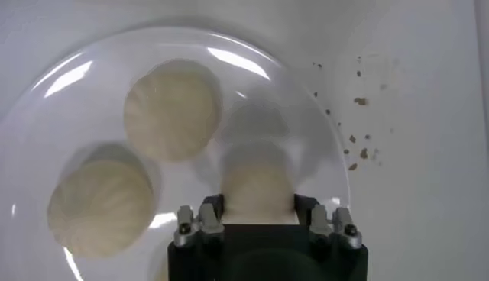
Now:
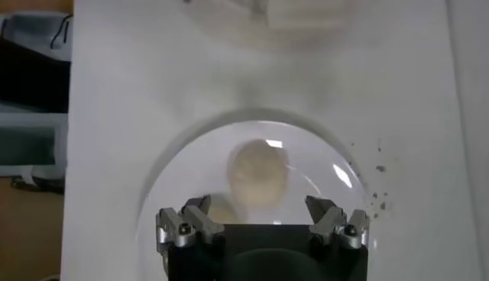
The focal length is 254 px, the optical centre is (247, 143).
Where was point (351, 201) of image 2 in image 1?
[317, 149]
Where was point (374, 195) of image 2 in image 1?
[352, 139]
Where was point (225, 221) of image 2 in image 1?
[126, 181]
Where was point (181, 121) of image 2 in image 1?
[55, 37]
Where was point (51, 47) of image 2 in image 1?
out of view
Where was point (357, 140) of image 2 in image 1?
[327, 61]
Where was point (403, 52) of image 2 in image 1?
out of view
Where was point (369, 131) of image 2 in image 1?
[344, 47]
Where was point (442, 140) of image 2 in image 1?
[451, 58]
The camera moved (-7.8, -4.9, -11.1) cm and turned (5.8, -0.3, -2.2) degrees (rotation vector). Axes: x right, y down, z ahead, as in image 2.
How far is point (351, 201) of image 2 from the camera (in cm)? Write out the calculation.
Same point in image 1: (317, 149)
Lens distortion: small
Corrected for the turn = (317, 149) rotated by (-5.8, 0.3, 2.2) degrees = (318, 178)
Shift in x = 318 − 351 = -33 px
Pixels from centre = 318 − 247 = 71 px
Depth = (focal length × move right − pixels from centre × move ahead) / shift = (254 × (-7.8) − 71 × (-11.1)) / (-33) = (-1981.2 − (-788.1)) / (-33) = -1193.1 / (-33) = 36.2 cm
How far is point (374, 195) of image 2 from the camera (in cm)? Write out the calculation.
Same point in image 1: (352, 139)
Lens distortion: small
Corrected for the turn = (352, 139) rotated by (-5.8, 0.3, 2.2) degrees = (354, 169)
Shift in y = 169 − 195 = -26 px
Pixels from centre = 169 − 143 = 26 px
Depth = (focal length × move down − pixels from centre × move ahead) / shift = (254 × (-4.9) − 26 × (-11.1)) / (-26) = (-1244.6 − (-288.6)) / (-26) = -956 / (-26) = 36.8 cm
